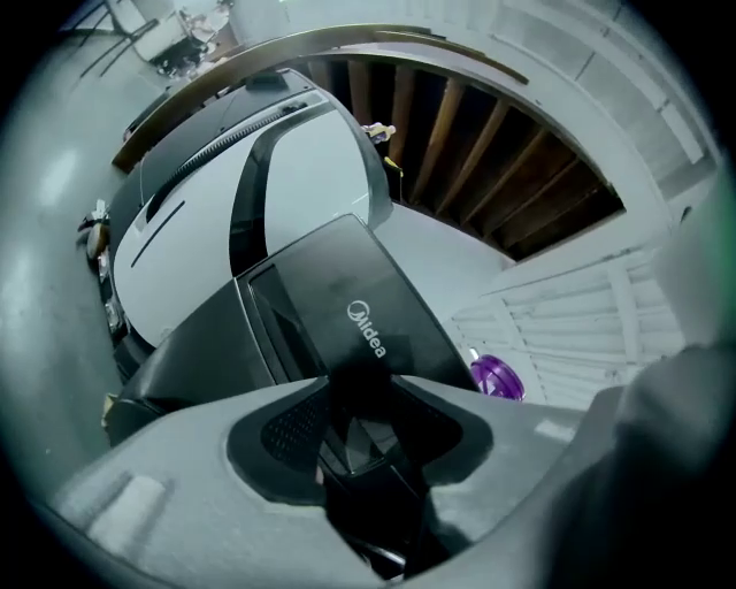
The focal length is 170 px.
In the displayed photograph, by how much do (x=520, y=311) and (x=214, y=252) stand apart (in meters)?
3.00

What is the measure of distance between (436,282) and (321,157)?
5.049ft

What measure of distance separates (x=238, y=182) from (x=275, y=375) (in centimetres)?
38.6

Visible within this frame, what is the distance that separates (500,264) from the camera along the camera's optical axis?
1635mm

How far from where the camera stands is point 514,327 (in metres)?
2.15

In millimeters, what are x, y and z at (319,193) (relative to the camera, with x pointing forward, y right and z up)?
(352, -105, 217)

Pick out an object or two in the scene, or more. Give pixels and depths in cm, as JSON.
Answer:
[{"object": "detergent drawer", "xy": [369, 310], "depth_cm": 12.0}]

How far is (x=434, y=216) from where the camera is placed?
1.65 meters

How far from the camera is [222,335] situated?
129 millimetres

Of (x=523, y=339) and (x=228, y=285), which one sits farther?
(x=523, y=339)

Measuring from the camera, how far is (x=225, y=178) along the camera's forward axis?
0.27 meters

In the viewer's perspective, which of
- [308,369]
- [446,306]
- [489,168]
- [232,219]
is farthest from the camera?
[446,306]

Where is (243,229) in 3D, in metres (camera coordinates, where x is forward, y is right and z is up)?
(0.300, -0.250, 0.125)

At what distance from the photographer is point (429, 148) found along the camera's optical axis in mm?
983

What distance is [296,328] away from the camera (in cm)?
12.3

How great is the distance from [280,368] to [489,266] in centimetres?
208.3

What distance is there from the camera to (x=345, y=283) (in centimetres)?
12.6

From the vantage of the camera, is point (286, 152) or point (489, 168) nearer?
point (286, 152)
